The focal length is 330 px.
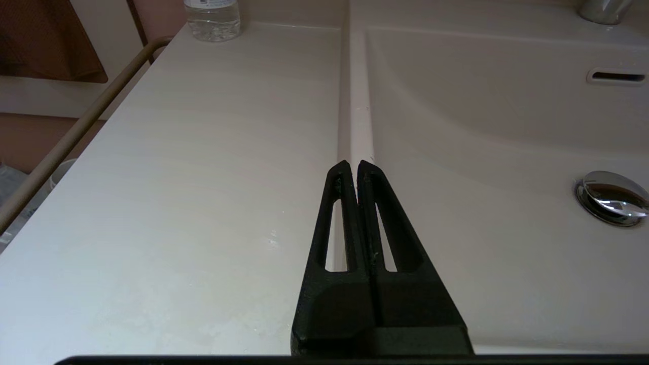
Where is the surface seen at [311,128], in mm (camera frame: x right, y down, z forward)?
(-15, -63, 349)

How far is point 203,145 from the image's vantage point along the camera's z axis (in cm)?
32.8

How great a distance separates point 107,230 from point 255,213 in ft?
0.377

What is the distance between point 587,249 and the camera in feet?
0.927

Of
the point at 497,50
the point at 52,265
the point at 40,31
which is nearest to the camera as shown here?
the point at 52,265

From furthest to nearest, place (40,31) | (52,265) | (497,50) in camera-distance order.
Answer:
(40,31), (497,50), (52,265)

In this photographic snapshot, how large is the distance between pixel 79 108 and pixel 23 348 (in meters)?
0.688

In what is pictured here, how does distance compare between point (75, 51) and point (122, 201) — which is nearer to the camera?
point (122, 201)

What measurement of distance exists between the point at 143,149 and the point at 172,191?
0.231 feet

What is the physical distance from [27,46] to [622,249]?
909 millimetres

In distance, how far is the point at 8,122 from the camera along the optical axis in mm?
789

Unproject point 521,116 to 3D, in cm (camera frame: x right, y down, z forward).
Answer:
(22.6, -8.2, 37.6)

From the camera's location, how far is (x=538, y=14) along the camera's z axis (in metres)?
0.388

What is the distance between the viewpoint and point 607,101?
0.369 m

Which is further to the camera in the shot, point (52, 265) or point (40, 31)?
point (40, 31)

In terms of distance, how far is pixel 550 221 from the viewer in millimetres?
302

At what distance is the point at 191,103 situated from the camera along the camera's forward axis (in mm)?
375

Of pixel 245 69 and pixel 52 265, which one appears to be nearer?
pixel 52 265

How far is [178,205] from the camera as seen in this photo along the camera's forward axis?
10.88 inches

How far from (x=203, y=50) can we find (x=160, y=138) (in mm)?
191

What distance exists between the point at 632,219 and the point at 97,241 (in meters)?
0.463

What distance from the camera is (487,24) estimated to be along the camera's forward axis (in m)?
0.362

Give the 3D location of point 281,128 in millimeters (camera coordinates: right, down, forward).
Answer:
(-47, -63, 349)
